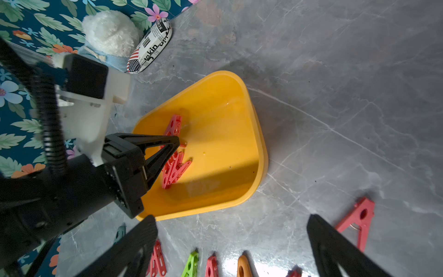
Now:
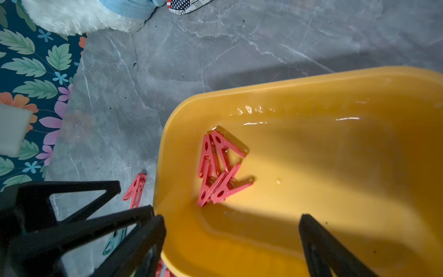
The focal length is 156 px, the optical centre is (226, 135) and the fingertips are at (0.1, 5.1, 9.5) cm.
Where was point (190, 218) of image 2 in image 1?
[159, 197]
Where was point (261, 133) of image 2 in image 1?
[191, 129]
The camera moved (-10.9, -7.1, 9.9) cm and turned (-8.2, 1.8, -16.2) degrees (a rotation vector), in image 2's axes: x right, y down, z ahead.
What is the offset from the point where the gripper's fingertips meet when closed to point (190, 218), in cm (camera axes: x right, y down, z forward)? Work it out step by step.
In image 1: (159, 197)
Lens distortion: small
Without the rotation = (159, 197) rotated by (8.2, -1.8, 16.2) degrees = (144, 152)
Shift in y = 152 − 218 = -66 px
Pixels from centre = 152 − 135 = 17 px
Depth = (focal length × move down − pixels from centre × move ahead) / shift = (156 × (-7.1) − 17 × 9.9) / (-66) = (-1107.6 − 168.3) / (-66) = -1275.9 / (-66) = 19.3 cm
Right of the camera ≈ -4.5 cm
Down from the camera ≈ 9.7 cm
Offset = (right, down, depth) − fingertips = (-4.5, 9.7, 19.3) − (0.1, 5.1, 9.5) = (-4.6, 4.6, 9.8) cm
Between the fingers? no
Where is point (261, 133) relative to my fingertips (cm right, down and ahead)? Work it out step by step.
In image 1: (191, 129)
Lens distortion: small
Without the rotation = (191, 129) rotated by (8.2, -1.8, 16.2) degrees = (191, 96)
Shift in x = 191 − 261 = -70 px
Pixels from centre = 191 − 226 = -35 px
Depth = (focal length × move right − pixels from centre × move ahead) / shift = (156 × (-10.9) − (-35) × 9.9) / (-70) = (-1700.4 − (-346.5)) / (-70) = -1353.9 / (-70) = 19.3 cm
Right of the camera = (x − centre x) × depth / focal length = (261 − 226) × 19.3 / 156 = 4.3 cm
Down from the camera = (y − centre y) × depth / focal length = (133 − 135) × 19.3 / 156 = -0.2 cm
Offset = (right, down, depth) − fingertips = (4.3, -0.2, 19.3) − (0.1, 5.1, 9.5) = (4.2, -5.3, 9.8) cm
Between the fingers? no
